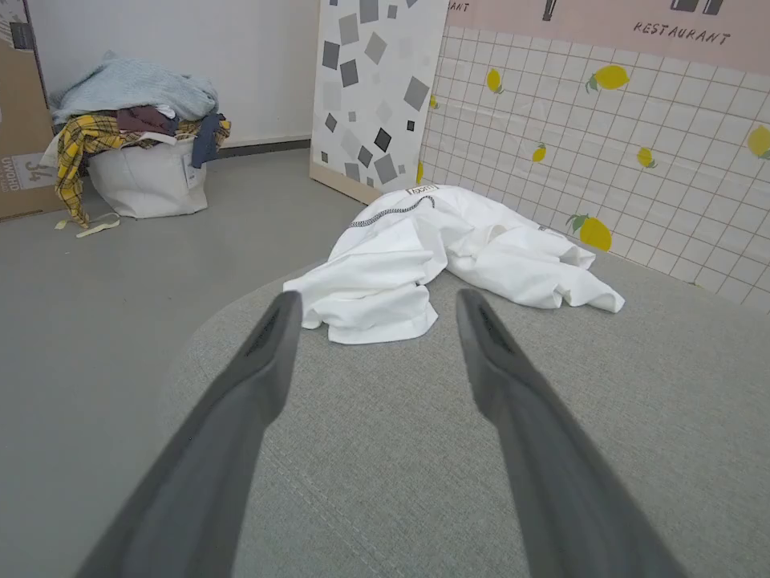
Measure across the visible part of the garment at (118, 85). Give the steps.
Physical size ≈ 40.3 cm
Endpoints: (68, 87), (210, 84)
Size in pixels = √((210 − 68)² + (87 − 84)²) = 142 px
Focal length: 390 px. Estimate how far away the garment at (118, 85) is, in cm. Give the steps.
Depth = focal length × physical size / size in pixels = 390 × 40.3 / 142 = 110.7 cm
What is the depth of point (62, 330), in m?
0.807
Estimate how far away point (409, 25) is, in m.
1.157
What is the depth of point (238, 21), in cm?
153.4
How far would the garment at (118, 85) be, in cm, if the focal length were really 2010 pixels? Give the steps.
Depth = focal length × physical size / size in pixels = 2010 × 40.3 / 142 = 570.4 cm
